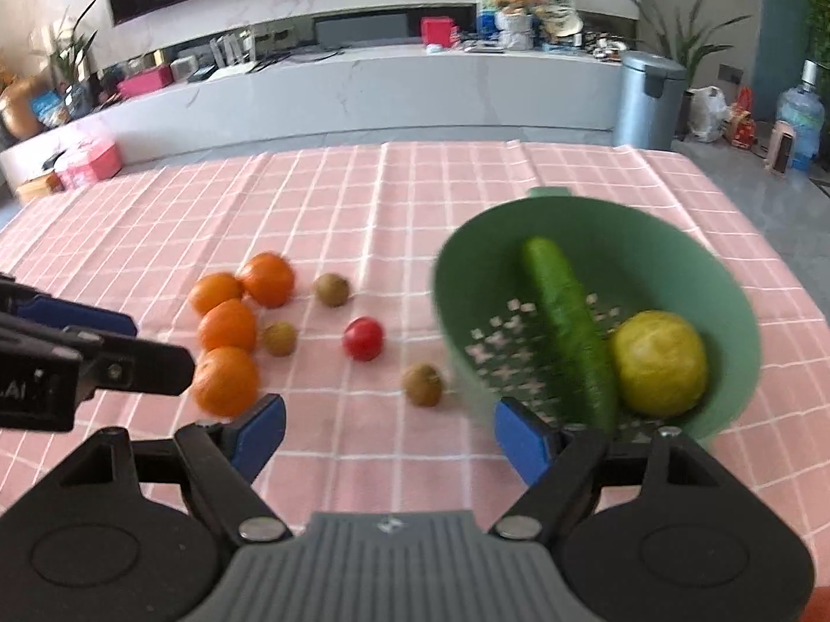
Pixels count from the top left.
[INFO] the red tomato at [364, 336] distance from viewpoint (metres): 0.278
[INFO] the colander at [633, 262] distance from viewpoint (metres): 0.273
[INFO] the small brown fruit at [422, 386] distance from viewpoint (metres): 0.249
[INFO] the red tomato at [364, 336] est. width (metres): 0.027
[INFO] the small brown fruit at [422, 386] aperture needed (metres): 0.024
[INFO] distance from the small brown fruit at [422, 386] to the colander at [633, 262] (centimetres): 17.1
